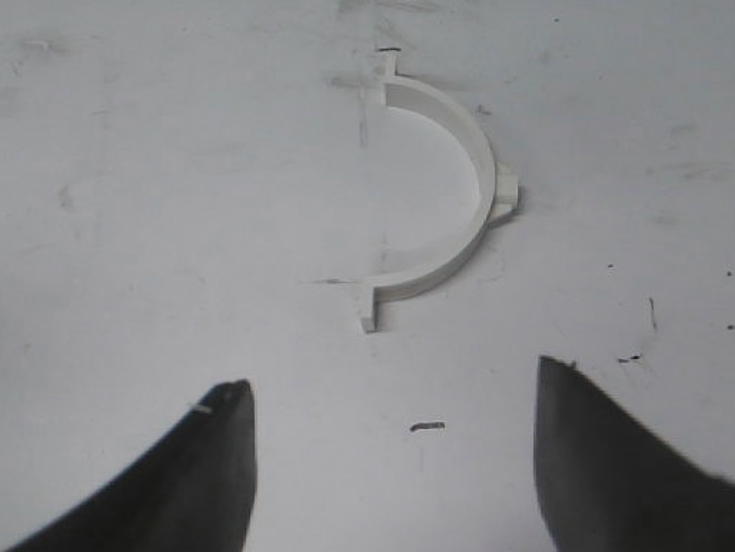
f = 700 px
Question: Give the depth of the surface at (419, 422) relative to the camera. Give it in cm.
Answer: 32 centimetres.

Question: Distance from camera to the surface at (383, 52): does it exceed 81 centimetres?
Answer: no

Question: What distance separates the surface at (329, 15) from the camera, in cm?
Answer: Roughly 41 centimetres from the viewpoint.

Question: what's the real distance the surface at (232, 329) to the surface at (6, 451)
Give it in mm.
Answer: roughly 110 millimetres

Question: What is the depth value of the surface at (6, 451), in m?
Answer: Somewhere near 0.32 metres.

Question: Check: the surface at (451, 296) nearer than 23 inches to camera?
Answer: yes

